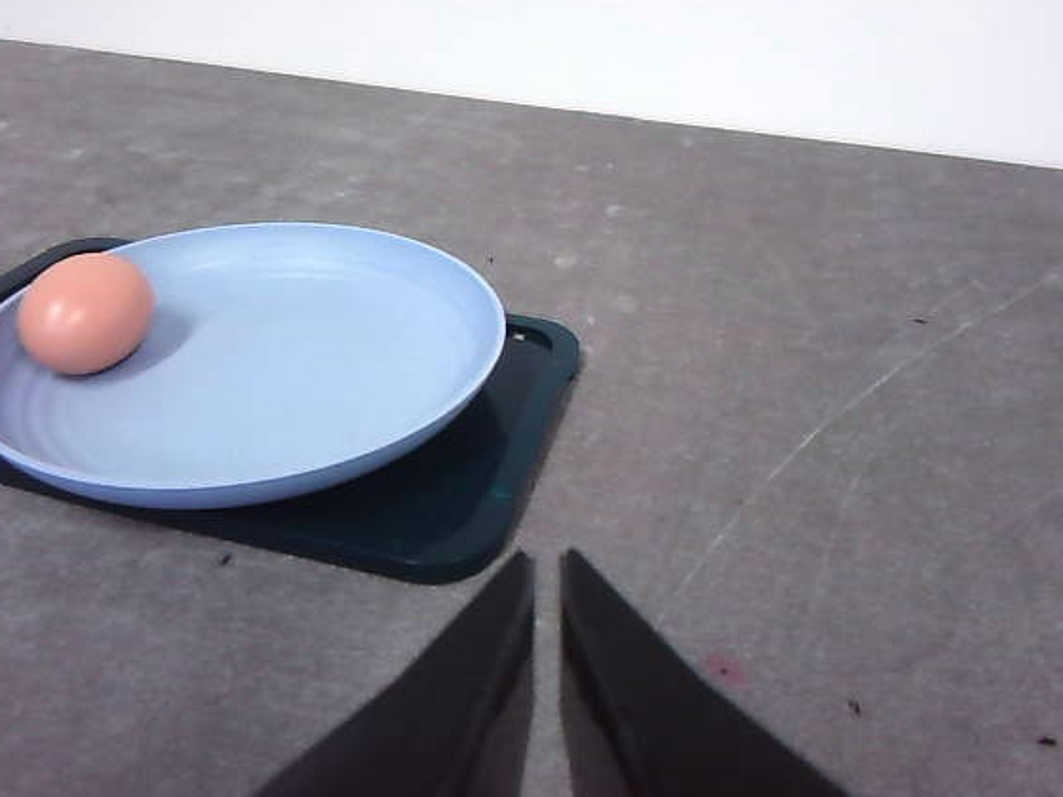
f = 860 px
**how wide the pinkish-brown egg @ (84, 312) is?
(a) 5 cm (b) 3 cm**
a

**how far apart the black tray @ (432, 514) and the pinkish-brown egg @ (84, 312)
(a) 32 cm (b) 15 cm**
b

**whats closer to the camera the black tray @ (432, 514) or the light blue plate @ (305, 352)
(a) the black tray (b) the light blue plate**
a

